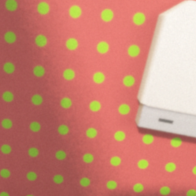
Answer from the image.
| deeper object, the point at column 188, row 18 vs the point at column 193, row 153 | the point at column 193, row 153 |
| sensor-to-point at column 142, row 110 distance | 0.104m |
| camera-to-point at column 131, row 90 distance | 0.109m |
